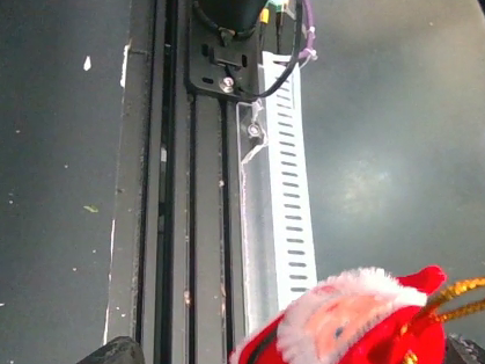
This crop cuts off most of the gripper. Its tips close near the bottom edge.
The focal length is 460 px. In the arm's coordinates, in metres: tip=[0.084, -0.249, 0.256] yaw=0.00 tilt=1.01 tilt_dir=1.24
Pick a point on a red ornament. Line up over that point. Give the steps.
Red ornament: at (333, 350)
Going straight down, the gripper lands at: (296, 363)
Offset right in the image ≈ -0.001 m
Offset up in the image ≈ 0.000 m
Image right, in the arm's axes = (cos(yaw), sin(yaw)) = (cos(0.00), sin(0.00)) = (1.000, 0.000)
Image up, in the arm's axes = (-sin(yaw), cos(yaw)) = (0.000, 1.000)
Move = offset right × image right + offset up × image up = -0.001 × (1.000, 0.000) + 0.000 × (0.000, 1.000) = (-0.001, 0.000) m
Goal = tip + move = (0.084, -0.249) + (-0.001, 0.000) = (0.083, -0.249) m
Distance to move = √((-0.001)² + 0.000²) = 0.001 m
Lined up before moving (within 0.02 m)? 0.001 < 0.02, so yes
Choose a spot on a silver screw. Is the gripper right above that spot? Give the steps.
Silver screw: at (226, 86)
Going straight down, the gripper lands at: (296, 363)
Offset right in the image ≈ 0.041 m, after correcting for the viewing angle (in raw pixels, the point is left of the landing spot)
Offset up in the image ≈ 0.280 m
Image right, in the arm's axes = (cos(yaw), sin(yaw)) = (cos(0.00), sin(0.00)) = (1.000, 0.000)
Image up, in the arm's axes = (-sin(yaw), cos(yaw)) = (0.000, 1.000)
Move = offset right × image right + offset up × image up = 0.041 × (1.000, 0.000) + 0.280 × (0.000, 1.000) = (0.041, 0.280) m
Goal = tip + move = (0.084, -0.249) + (0.041, 0.280) = (0.125, 0.031) m
Distance to move = √(0.041² + 0.280²) = 0.283 m
Lined up (within 0.02 m)? 0.283 ≥ 0.02, so no
